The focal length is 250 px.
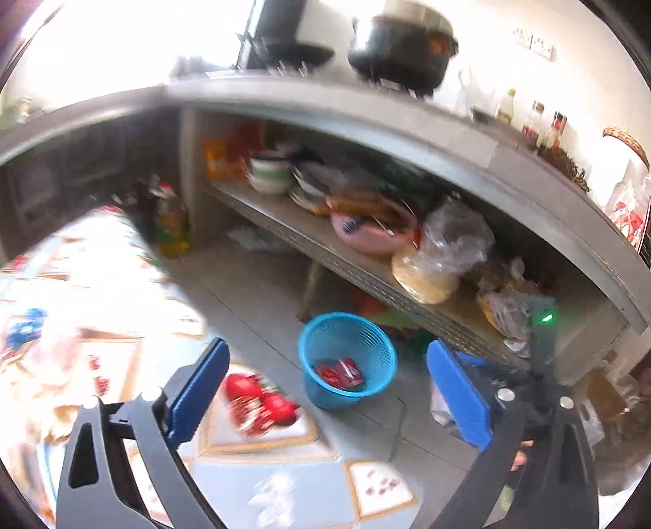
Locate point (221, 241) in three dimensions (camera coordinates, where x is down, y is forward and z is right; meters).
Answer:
(-0.160, 1.162, -0.514)

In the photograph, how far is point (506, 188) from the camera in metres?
0.29

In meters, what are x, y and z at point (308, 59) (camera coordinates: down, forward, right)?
(-0.707, 0.596, -0.057)

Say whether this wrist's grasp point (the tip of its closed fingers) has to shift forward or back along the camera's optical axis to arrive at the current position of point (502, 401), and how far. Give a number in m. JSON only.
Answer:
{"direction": "back", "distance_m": 0.069}

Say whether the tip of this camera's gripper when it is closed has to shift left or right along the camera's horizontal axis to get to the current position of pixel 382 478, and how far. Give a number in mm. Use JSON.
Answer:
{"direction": "right", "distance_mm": 55}

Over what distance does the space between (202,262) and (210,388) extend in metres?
1.07

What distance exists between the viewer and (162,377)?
0.675 ft

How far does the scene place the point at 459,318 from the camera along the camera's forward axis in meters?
0.56

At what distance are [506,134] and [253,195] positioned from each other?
2.622ft

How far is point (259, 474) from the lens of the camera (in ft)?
0.53

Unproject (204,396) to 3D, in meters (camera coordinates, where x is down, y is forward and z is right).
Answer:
(0.048, 0.081, -0.047)

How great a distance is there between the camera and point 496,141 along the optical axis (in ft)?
0.87

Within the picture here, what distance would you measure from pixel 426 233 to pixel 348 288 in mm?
579

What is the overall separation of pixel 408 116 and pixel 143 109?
1034mm

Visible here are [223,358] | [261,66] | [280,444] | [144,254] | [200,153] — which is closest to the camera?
[223,358]

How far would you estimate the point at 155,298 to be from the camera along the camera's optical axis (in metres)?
0.28

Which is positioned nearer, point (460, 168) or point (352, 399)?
point (460, 168)

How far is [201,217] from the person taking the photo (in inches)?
39.39

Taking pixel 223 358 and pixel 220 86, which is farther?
pixel 220 86

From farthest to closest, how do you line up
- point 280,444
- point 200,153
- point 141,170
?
point 141,170
point 200,153
point 280,444

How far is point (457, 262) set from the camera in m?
0.50

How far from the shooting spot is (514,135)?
1.289ft

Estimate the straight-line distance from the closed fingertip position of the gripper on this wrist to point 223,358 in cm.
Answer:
5.4

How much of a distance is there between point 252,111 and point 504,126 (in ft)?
2.07

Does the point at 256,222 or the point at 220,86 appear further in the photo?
the point at 256,222

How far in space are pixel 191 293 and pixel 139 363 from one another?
29.28 inches

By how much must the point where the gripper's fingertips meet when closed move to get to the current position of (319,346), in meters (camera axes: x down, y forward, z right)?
(0.177, 0.584, -0.019)
